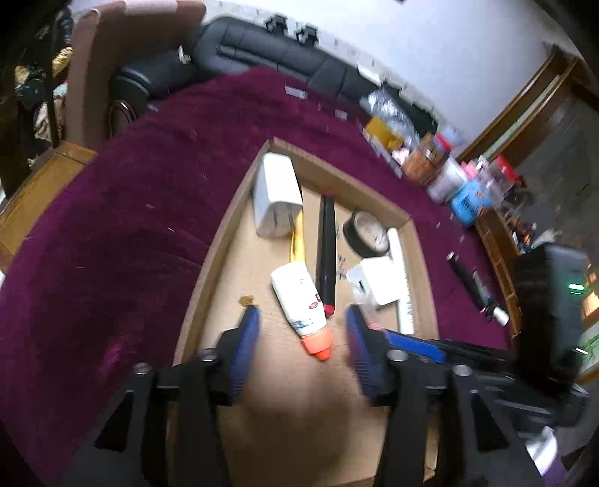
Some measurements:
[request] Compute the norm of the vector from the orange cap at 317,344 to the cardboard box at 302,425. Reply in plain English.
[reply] About 5.9 cm apart.
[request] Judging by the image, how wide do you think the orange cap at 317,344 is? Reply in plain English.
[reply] About 1.9 cm, judging by the image.
